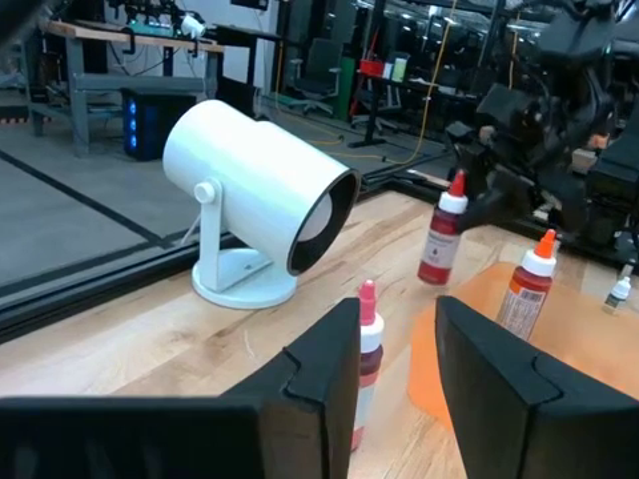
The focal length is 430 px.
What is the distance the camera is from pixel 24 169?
2933 mm

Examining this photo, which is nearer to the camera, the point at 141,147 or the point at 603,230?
the point at 603,230

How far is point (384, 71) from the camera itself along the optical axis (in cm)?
409.7

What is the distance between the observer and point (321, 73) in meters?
4.564

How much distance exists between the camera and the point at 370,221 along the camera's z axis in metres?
0.657

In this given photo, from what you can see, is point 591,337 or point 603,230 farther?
point 603,230

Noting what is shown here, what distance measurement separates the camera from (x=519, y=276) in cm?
37.6

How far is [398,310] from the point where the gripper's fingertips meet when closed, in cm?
34.3

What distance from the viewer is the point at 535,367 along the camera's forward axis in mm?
64

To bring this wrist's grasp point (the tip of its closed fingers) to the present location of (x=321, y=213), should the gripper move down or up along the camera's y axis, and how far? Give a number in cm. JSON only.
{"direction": "up", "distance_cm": 4.3}

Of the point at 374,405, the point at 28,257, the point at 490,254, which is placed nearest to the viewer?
the point at 374,405

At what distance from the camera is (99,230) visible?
7.687 ft

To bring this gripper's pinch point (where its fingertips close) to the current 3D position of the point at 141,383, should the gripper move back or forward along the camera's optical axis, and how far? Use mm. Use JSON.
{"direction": "forward", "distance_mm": 205}

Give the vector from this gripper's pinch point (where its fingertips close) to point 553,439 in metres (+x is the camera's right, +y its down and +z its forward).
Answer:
(0.007, 0.004, -0.059)

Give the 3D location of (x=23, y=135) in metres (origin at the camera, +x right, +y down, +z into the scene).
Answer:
(-2.287, -0.812, 3.576)

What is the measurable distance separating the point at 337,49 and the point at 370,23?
464 mm

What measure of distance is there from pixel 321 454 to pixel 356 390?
0.105ft

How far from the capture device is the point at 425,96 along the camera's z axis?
13.457ft

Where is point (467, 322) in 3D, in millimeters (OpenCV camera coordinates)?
(30, 17, 84)

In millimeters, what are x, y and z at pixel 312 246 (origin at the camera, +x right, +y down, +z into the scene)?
(-5, 7, 399)

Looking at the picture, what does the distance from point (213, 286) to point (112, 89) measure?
11.410ft

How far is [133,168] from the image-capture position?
3.285 meters

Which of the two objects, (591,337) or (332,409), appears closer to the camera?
(332,409)

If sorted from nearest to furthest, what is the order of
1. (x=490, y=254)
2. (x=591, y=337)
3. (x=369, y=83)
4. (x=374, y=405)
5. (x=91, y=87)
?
1. (x=374, y=405)
2. (x=591, y=337)
3. (x=490, y=254)
4. (x=91, y=87)
5. (x=369, y=83)

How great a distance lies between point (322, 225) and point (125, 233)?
220.7 centimetres

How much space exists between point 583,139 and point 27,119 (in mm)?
4511

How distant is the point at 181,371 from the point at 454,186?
0.304m
